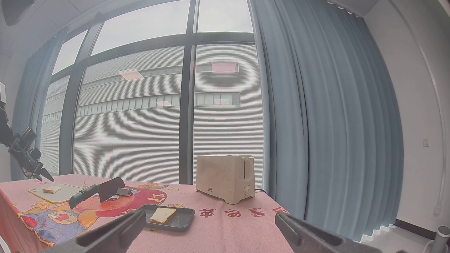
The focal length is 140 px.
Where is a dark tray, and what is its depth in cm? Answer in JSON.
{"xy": [180, 221], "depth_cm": 31.0}
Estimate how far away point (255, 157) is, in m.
1.02
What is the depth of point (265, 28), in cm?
85.0
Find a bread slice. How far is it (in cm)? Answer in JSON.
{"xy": [162, 215], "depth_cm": 31.5}
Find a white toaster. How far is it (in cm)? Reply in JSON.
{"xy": [226, 177], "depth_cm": 46.1}
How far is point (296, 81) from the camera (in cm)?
77.4
